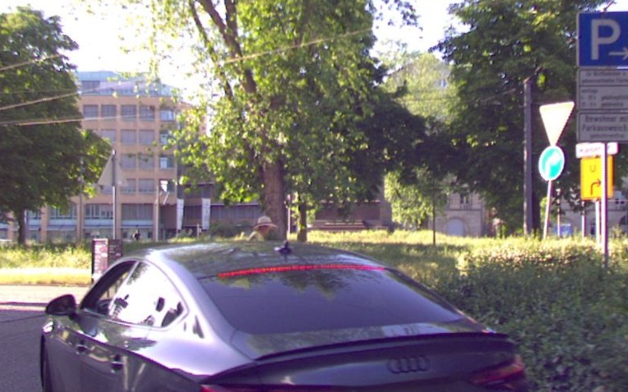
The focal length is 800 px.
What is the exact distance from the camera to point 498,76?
35767mm

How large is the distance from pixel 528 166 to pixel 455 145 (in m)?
5.65

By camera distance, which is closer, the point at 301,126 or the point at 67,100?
the point at 301,126

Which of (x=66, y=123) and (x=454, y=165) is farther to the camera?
(x=66, y=123)

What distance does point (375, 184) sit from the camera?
36.1m

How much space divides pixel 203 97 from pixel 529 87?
13903 millimetres

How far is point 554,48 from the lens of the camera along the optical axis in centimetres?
3440

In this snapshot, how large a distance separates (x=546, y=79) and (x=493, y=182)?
5.75m

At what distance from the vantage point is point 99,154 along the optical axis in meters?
55.1

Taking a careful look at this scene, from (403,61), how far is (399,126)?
141 feet

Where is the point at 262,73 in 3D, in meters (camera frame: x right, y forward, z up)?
(-2.08, 32.59, 4.82)

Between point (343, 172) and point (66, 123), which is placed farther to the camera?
point (66, 123)

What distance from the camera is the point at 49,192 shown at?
42.4 meters

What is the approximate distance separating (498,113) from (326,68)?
9.07 m

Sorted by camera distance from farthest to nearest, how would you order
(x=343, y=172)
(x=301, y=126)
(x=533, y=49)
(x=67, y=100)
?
1. (x=67, y=100)
2. (x=533, y=49)
3. (x=343, y=172)
4. (x=301, y=126)

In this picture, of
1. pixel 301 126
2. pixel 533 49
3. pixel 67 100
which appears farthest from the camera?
pixel 67 100

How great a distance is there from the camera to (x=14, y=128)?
122 feet

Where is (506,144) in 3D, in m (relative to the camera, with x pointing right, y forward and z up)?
(8.11, 33.29, 2.11)

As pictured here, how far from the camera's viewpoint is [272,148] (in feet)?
94.2

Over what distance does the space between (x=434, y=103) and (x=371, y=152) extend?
4363 cm

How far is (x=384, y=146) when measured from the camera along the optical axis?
36.1m

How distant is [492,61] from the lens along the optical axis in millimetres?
34682

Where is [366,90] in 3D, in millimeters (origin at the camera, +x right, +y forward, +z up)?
(2415, 36614, 4692)
